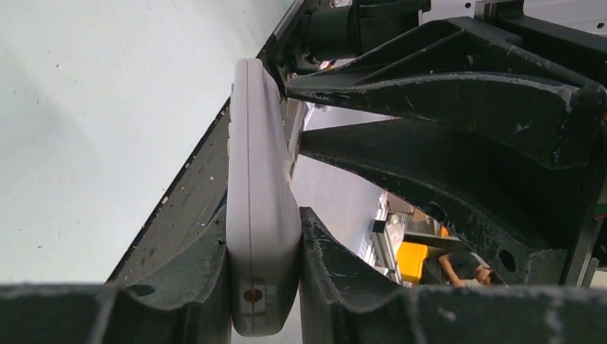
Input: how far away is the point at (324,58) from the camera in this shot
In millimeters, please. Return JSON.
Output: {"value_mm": 493}
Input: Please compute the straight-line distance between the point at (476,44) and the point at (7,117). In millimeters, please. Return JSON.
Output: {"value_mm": 227}
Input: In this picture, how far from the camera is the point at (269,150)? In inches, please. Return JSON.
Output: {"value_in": 5.0}
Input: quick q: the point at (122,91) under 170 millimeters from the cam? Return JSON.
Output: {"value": false}
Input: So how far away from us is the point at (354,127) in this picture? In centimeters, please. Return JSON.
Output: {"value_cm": 19.7}
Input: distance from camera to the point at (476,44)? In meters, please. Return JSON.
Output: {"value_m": 0.151}
